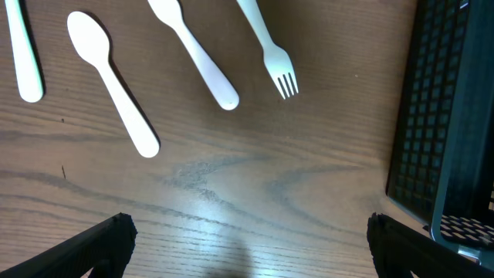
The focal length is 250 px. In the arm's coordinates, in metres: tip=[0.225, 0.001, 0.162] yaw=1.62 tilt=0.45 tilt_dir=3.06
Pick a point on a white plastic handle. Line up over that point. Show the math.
White plastic handle: pixel (29, 84)
Spot straight below the gripper: (238, 169)
Gap right in the picture ≈ -0.212 m
Gap up in the picture ≈ 0.087 m
Picture right, in the arm's axes = (cos(yaw), sin(yaw)) = (cos(1.62), sin(1.62)) = (-0.049, 0.999)
Picture up, in the arm's axes = (-sin(yaw), cos(yaw)) = (-0.999, -0.049)
Move = gap right × picture right + gap up × picture up = -0.212 × (-0.049, 0.999) + 0.087 × (-0.999, -0.049) = (-0.077, -0.216) m
Target = tip + move = (0.225, 0.001) + (-0.077, -0.216) = (0.148, -0.215) m
Distance to move = √((-0.077)² + (-0.216)²) = 0.229 m
Lined up to begin with (within 0.02 m)? 0.229 ≥ 0.02, so no
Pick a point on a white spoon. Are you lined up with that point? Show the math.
White spoon: pixel (88, 35)
Spot straight below the gripper: (238, 169)
Gap right in the picture ≈ -0.154 m
Gap up in the picture ≈ 0.138 m
Picture right, in the arm's axes = (cos(yaw), sin(yaw)) = (cos(1.62), sin(1.62)) = (-0.049, 0.999)
Picture up, in the arm's axes = (-sin(yaw), cos(yaw)) = (-0.999, -0.049)
Move = gap right × picture right + gap up × picture up = -0.154 × (-0.049, 0.999) + 0.138 × (-0.999, -0.049) = (-0.130, -0.161) m
Target = tip + move = (0.225, 0.001) + (-0.130, -0.161) = (0.095, -0.160) m
Distance to move = √((-0.130)² + (-0.161)²) = 0.207 m
Lined up (within 0.02 m)? 0.207 ≥ 0.02, so no
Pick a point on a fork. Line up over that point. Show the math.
Fork: pixel (276, 61)
Spot straight below the gripper: (238, 169)
Gap right in the picture ≈ 0.040 m
Gap up in the picture ≈ 0.113 m
Picture right, in the arm's axes = (cos(yaw), sin(yaw)) = (cos(1.62), sin(1.62)) = (-0.049, 0.999)
Picture up, in the arm's axes = (-sin(yaw), cos(yaw)) = (-0.999, -0.049)
Move = gap right × picture right + gap up × picture up = 0.040 × (-0.049, 0.999) + 0.113 × (-0.999, -0.049) = (-0.115, 0.034) m
Target = tip + move = (0.225, 0.001) + (-0.115, 0.034) = (0.110, 0.035) m
Distance to move = √((-0.115)² + 0.034²) = 0.120 m
Lined up to begin with (within 0.02 m)? 0.120 ≥ 0.02, so no
